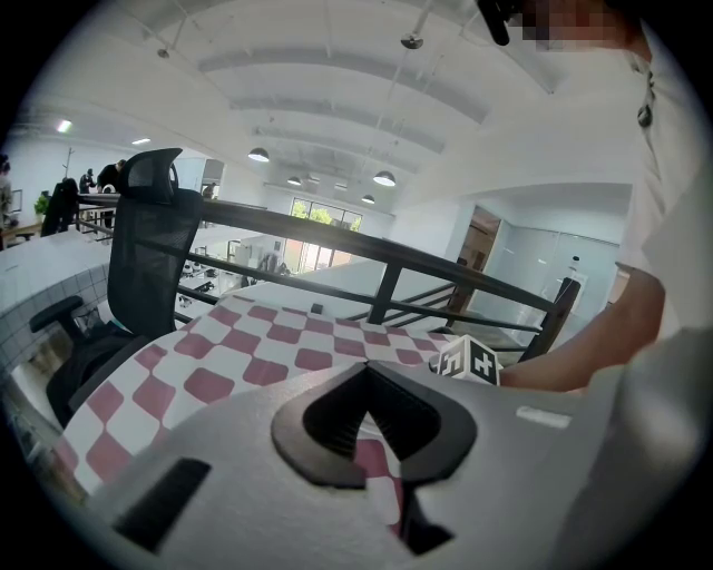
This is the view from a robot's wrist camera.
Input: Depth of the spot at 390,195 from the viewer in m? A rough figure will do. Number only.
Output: 5.8
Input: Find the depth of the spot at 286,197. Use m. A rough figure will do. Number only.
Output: 5.6
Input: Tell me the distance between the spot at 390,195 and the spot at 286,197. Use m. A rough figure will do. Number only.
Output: 3.9
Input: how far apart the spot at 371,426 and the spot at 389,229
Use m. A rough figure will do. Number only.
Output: 6.4
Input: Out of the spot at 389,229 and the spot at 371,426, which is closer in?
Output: spot at 371,426
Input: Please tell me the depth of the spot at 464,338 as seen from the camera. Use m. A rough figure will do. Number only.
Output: 0.2
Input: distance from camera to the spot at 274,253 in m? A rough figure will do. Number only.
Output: 6.4
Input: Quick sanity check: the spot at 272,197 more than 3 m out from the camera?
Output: yes
